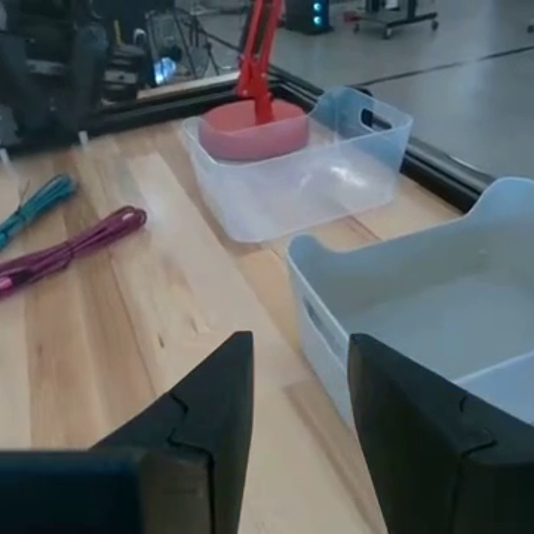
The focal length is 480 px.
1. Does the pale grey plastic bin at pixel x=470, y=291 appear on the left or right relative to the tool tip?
Right
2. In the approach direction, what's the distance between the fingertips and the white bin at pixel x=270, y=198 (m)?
~0.323 m
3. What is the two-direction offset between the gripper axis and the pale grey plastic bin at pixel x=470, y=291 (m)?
Right 0.155 m and down 0.091 m
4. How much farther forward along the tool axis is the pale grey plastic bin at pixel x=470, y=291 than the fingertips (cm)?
~24.5 cm
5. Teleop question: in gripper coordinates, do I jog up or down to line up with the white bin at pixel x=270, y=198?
Down
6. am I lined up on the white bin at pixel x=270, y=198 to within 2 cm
No
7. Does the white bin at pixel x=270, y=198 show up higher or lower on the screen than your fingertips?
Higher
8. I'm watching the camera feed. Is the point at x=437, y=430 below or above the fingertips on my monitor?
Below
